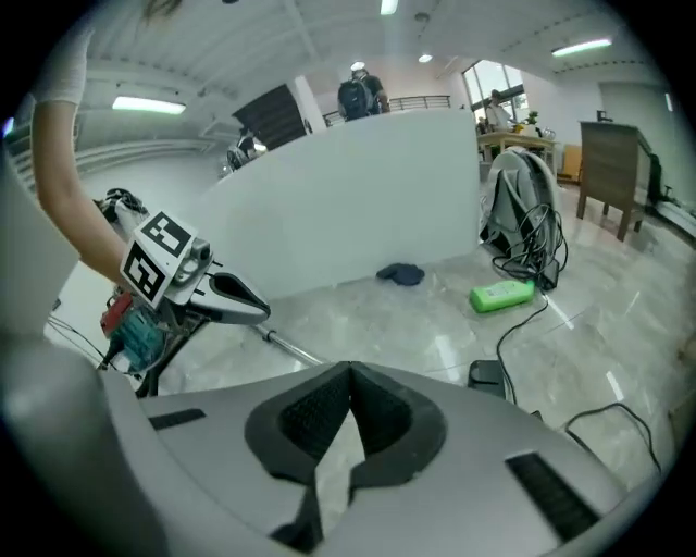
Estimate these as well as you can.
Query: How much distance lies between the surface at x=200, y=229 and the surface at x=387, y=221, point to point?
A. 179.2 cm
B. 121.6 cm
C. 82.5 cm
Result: C
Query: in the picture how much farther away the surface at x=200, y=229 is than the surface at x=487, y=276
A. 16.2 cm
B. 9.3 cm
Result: B
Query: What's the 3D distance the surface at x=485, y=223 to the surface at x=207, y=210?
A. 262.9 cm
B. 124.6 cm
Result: B
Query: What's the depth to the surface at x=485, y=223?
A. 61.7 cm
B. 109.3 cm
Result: A
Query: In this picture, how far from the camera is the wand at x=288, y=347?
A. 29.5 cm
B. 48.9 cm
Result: B
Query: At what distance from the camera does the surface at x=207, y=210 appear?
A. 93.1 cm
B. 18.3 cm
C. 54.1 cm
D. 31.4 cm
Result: C
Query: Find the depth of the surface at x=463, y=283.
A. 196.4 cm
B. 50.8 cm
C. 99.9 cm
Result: B
